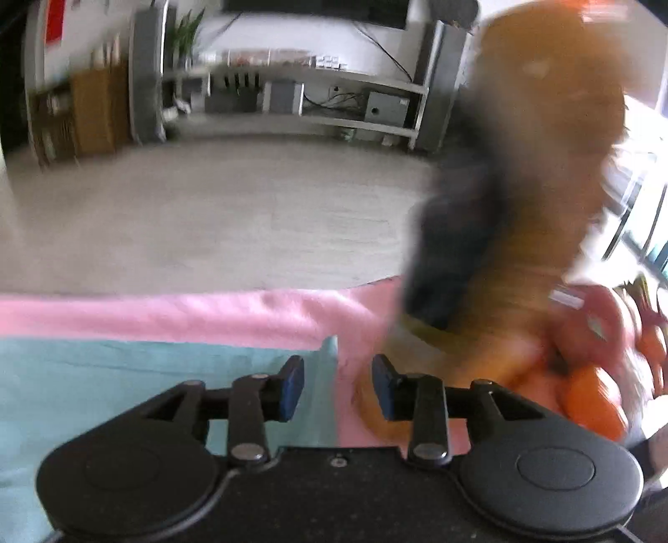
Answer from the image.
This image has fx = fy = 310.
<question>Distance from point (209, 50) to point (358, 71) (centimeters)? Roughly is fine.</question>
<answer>96 cm</answer>
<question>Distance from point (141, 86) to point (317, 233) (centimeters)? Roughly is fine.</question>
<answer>155 cm</answer>
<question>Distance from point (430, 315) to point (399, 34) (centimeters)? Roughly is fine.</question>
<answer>211 cm</answer>
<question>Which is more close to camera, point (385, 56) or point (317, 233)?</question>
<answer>Point (317, 233) is closer to the camera.</answer>
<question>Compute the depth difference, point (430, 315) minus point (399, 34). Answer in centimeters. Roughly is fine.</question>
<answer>Looks like -131 cm.</answer>
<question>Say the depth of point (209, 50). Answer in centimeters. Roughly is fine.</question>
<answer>Its depth is about 137 cm.</answer>
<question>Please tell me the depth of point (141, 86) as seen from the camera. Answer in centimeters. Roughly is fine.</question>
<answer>It's 130 cm away.</answer>
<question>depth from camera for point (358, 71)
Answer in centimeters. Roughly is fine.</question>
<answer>158 cm, roughly.</answer>
